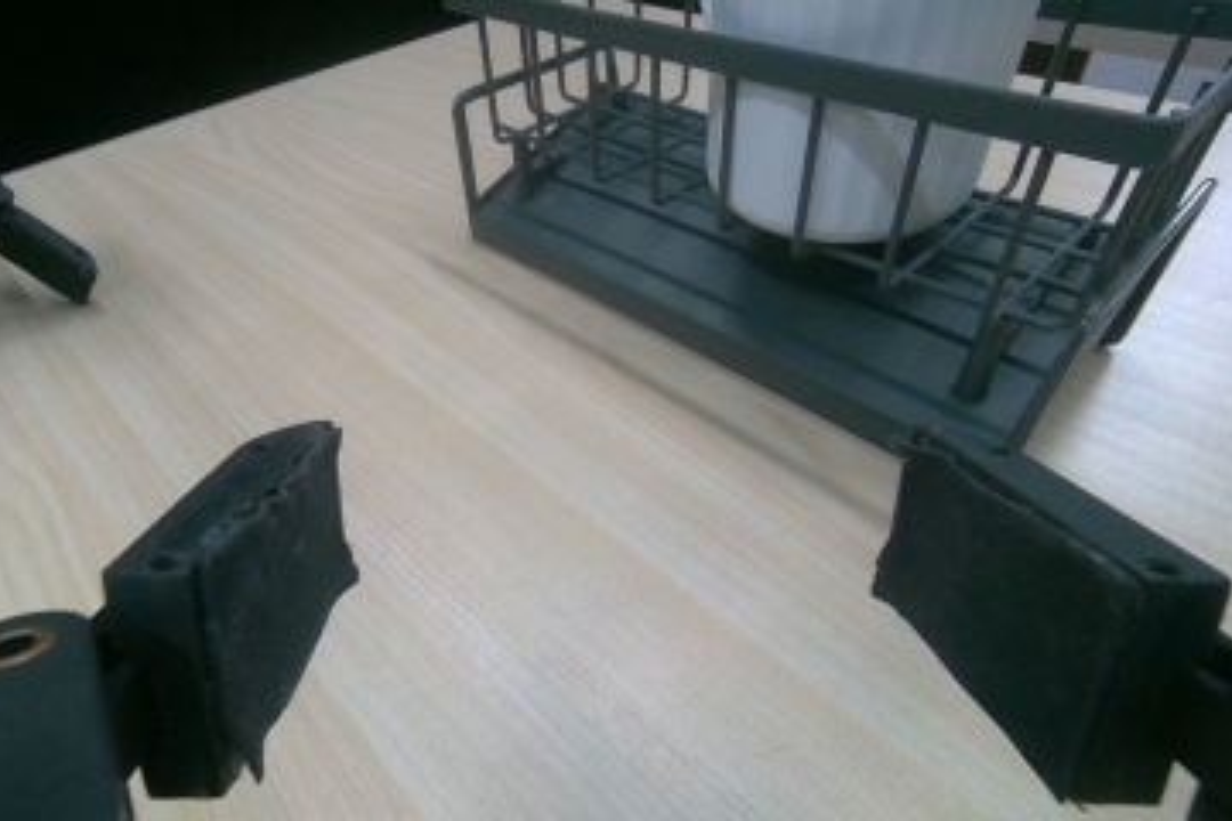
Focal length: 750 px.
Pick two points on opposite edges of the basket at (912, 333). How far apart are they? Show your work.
Physical size ≈ 24.2 cm
Edges: (470, 224), (1192, 224)
Size in pixels = 1192 − 470 = 722 px
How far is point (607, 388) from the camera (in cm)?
25.1
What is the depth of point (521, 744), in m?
0.17
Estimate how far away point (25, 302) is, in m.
0.32
